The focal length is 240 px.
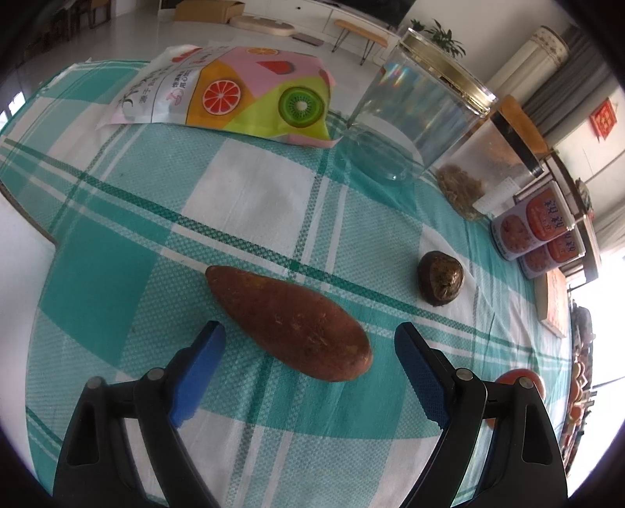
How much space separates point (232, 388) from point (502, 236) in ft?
1.089

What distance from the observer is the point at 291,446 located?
10.6cm

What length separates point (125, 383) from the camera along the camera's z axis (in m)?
0.061

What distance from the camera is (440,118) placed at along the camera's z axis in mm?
145

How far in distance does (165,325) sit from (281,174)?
125 mm

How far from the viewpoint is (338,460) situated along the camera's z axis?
0.109 metres

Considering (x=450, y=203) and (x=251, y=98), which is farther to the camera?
(x=450, y=203)

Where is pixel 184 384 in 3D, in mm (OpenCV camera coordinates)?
(-43, 43, 66)

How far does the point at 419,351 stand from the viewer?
0.084m

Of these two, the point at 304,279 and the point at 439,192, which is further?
the point at 439,192

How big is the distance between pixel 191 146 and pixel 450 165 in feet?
0.865

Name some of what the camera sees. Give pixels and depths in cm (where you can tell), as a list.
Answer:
- red fruit (519,374)
- sweet potato (287,322): 10.1 cm
- clear jar (414,113)
- checked tablecloth (242,203): 14.9 cm
- small dark wrinkled fruit (440,282): 15.6 cm

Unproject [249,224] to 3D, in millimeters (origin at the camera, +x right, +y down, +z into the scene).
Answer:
(-37, -21, 145)

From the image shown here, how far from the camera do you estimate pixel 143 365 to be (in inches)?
3.78

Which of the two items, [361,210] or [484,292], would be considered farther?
[484,292]

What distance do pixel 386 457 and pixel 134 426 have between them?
158 mm

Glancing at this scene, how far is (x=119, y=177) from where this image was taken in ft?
0.404

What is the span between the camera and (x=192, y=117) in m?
0.145
